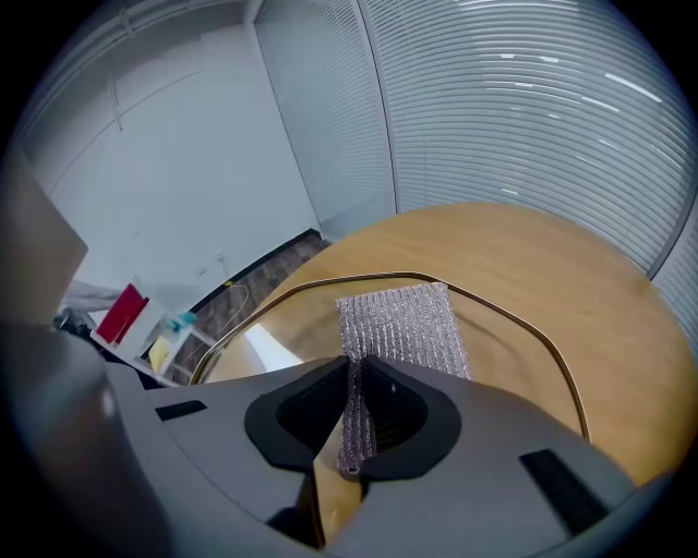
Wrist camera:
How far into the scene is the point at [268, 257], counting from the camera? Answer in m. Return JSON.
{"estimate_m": 1.742}
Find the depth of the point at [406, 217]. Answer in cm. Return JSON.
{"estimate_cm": 36.8}
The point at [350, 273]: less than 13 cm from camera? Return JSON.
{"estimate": false}
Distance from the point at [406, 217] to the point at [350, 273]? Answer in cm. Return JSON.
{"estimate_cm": 21.5}
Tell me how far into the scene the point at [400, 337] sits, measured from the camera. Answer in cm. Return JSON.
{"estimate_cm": 11.4}
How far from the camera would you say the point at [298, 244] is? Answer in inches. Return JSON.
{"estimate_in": 73.2}
